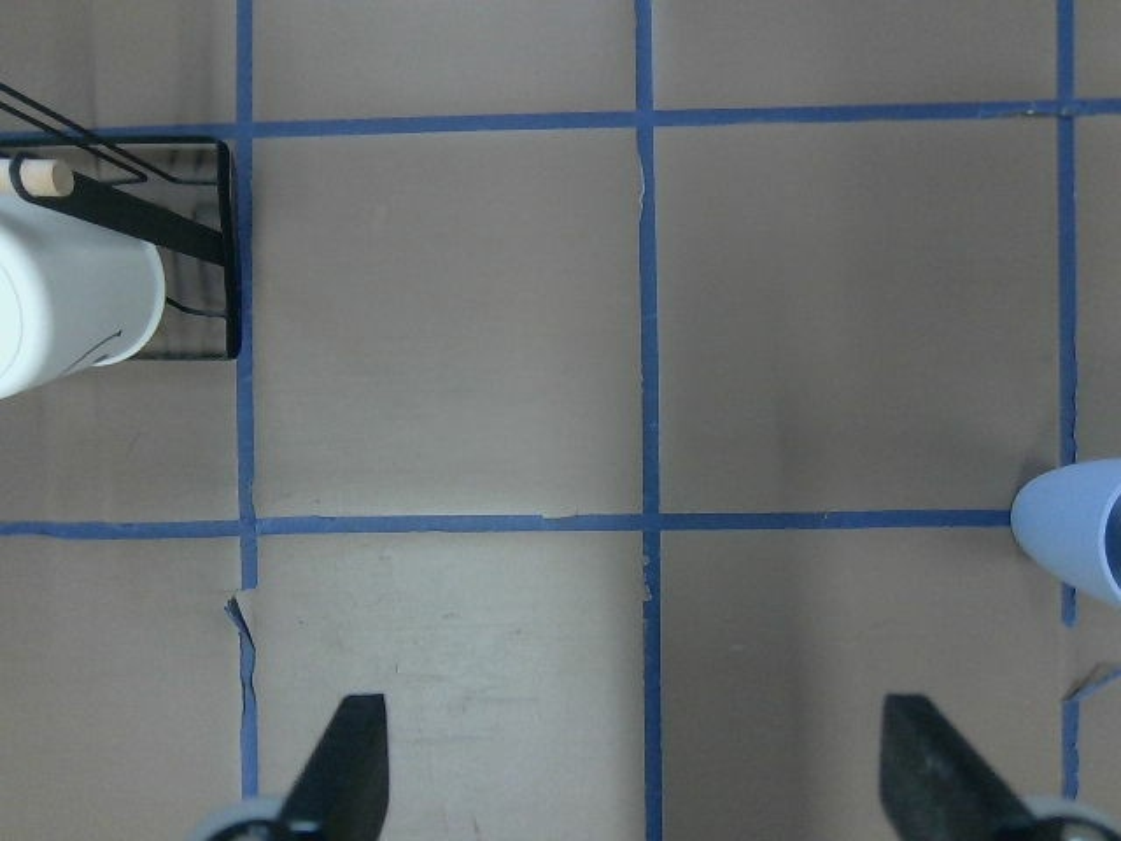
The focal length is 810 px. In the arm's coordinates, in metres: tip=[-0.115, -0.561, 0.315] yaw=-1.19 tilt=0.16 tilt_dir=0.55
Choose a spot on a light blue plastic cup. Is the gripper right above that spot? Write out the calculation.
Light blue plastic cup: pixel (1064, 512)
Going straight down, the gripper lands at: (607, 547)
Offset right in the image: about 0.226 m
Offset up in the image: about 0.021 m
Image right, in the arm's axes = (cos(yaw), sin(yaw)) = (cos(-1.19), sin(-1.19)) = (0.372, -0.928)
Image up, in the arm's axes = (-sin(yaw), cos(yaw)) = (0.928, 0.372)
Move = offset right * image right + offset up * image up = 0.226 * (0.372, -0.928) + 0.021 * (0.928, 0.372) = (0.104, -0.202) m
Goal = tip + move = (-0.115, -0.561) + (0.104, -0.202) = (-0.011, -0.763) m
Length of the move = sqrt(0.104^2 + (-0.202)^2) = 0.227 m
Lined up (within 0.02 m)? 0.227 >= 0.02, so no
